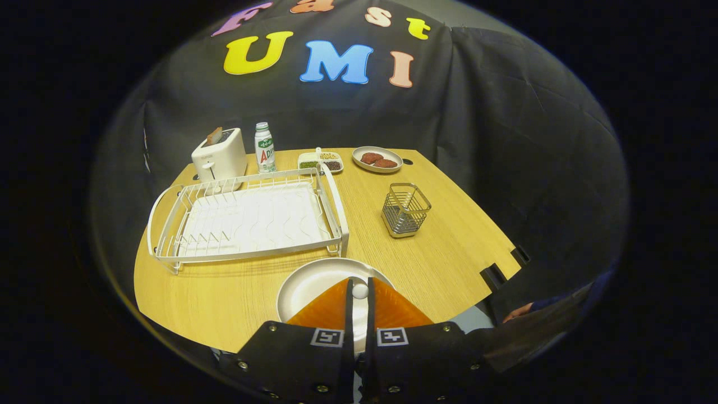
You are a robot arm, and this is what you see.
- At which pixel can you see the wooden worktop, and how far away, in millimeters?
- (443,257), 389 mm
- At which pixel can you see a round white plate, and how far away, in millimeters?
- (306,287), 284 mm
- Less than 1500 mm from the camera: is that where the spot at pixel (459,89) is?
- Yep.
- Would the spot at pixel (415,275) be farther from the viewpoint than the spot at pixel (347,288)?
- Yep.
